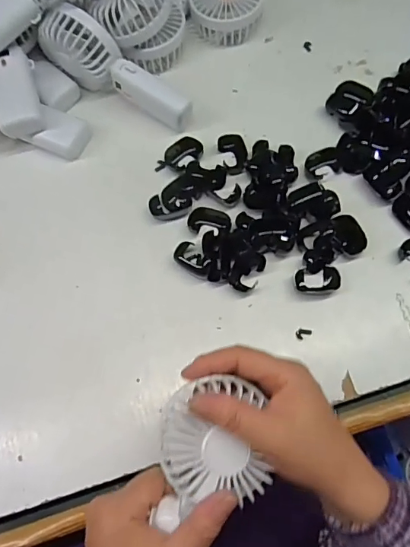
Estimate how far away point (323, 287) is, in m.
0.409
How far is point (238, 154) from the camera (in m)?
0.457
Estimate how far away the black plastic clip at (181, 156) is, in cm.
47.0
